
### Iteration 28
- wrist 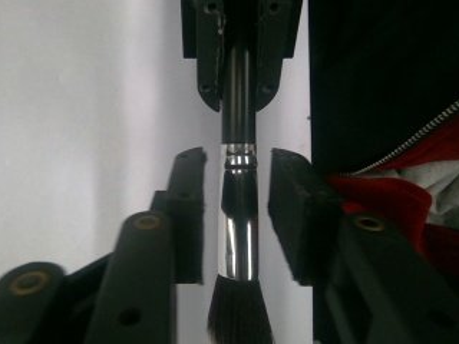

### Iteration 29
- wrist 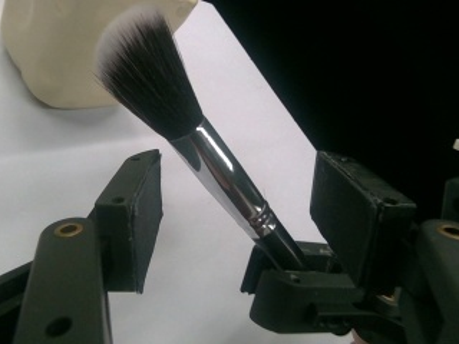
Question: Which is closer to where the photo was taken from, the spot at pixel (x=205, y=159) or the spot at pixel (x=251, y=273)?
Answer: the spot at pixel (x=205, y=159)

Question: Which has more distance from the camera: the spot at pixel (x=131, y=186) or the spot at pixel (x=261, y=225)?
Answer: the spot at pixel (x=261, y=225)

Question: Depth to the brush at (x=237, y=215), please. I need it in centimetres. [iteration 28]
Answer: 9.2 cm

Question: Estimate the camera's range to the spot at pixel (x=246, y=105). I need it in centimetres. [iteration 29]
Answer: 40.5 cm

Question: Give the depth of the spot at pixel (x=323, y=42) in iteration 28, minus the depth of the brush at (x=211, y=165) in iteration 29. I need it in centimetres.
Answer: 12.5 cm

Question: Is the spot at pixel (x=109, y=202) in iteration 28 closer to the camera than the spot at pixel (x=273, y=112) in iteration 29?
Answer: yes

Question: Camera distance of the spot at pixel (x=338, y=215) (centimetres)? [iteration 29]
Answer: 9.2 cm

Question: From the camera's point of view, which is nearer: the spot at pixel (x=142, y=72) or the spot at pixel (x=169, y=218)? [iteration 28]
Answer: the spot at pixel (x=169, y=218)

